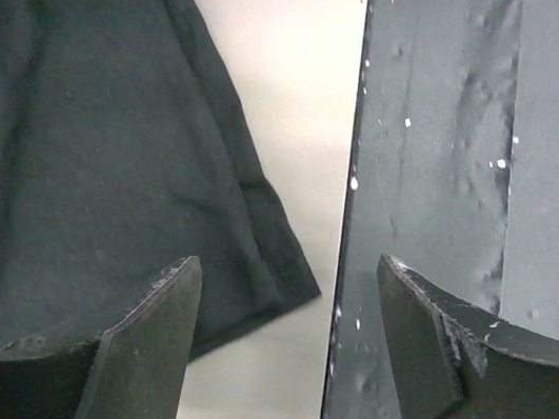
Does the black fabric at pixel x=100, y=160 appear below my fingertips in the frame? No.
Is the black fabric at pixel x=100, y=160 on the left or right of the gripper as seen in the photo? That's left.
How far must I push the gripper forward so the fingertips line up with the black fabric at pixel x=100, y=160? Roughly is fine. About 6 centimeters, forward only.
